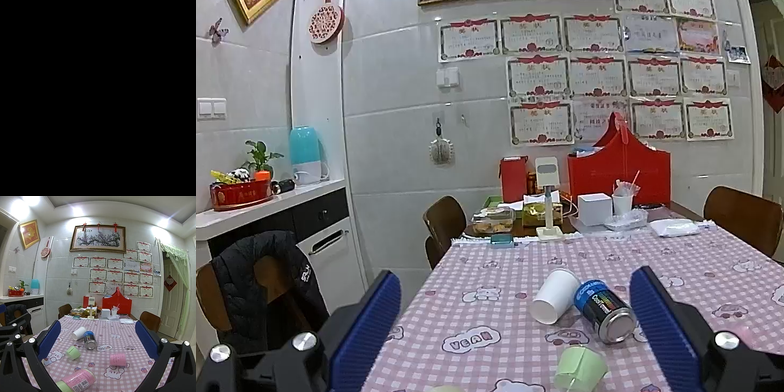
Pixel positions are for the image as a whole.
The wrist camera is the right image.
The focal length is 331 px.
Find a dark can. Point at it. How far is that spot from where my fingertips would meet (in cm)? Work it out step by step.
Where the fingertips would meet: at (512, 270), depth: about 13.1 cm
Dark can: at (605, 310), depth: about 44.3 cm
Forward = object depth - fingertip depth = 44.3 - 13.1 = 31.2 cm
Right of the fingertips: about 13.4 cm
Down from the fingertips: about 15.0 cm
Total distance = sqrt(forward^2 + right^2 + down^2) = sqrt(31.2^2 + 13.4^2 + 15.0^2) = 37.1 cm
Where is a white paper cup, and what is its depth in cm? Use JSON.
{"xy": [554, 296], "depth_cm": 51.8}
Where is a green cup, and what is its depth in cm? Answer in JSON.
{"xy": [579, 371], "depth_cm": 33.3}
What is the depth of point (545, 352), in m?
0.444
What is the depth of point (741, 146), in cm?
136.1
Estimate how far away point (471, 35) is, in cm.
136.8
